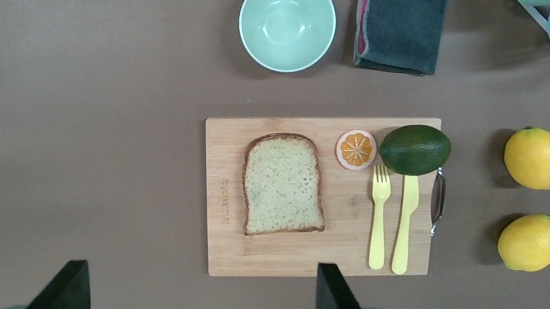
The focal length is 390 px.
**Question:** Is the orange slice at a distance of less than 70 centimeters from the tips of the gripper fingers?
**Answer:** Yes

**Question:** Tell me how far the end effector's fingertips are from the cutting board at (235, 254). (Unit: centimetres) Number only.
**Answer:** 43.2

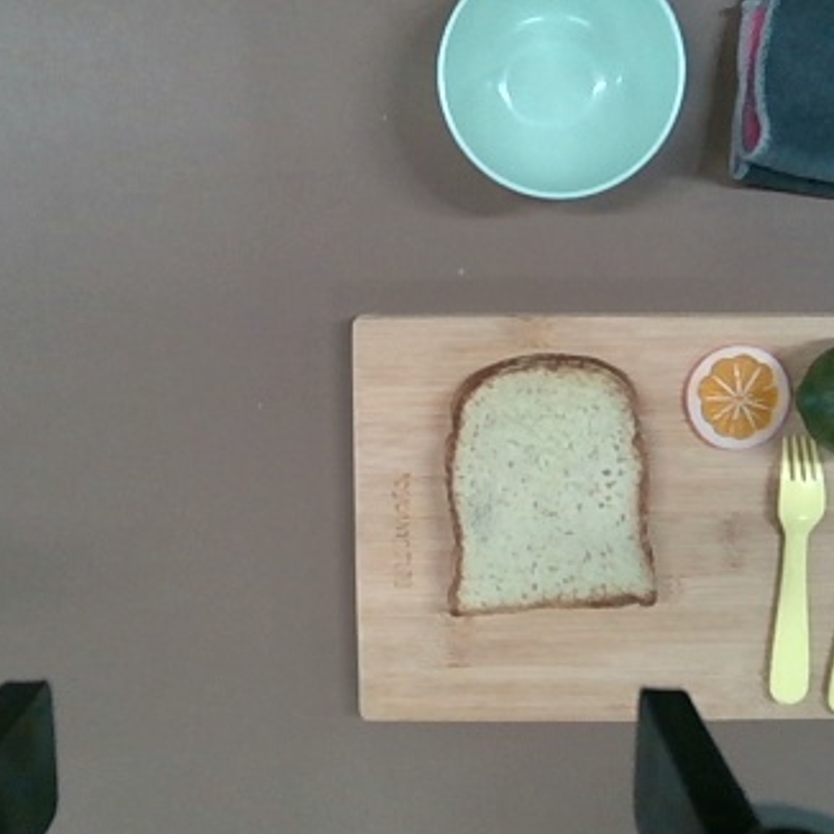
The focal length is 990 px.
**Question:** Is the orange slice at a distance of less than 20 centimeters from the tips of the gripper fingers?
**Answer:** No

**Question:** Tell me how far the end effector's fingertips are from the cutting board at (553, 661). (Unit: centimetres) Number only.
**Answer:** 43.8

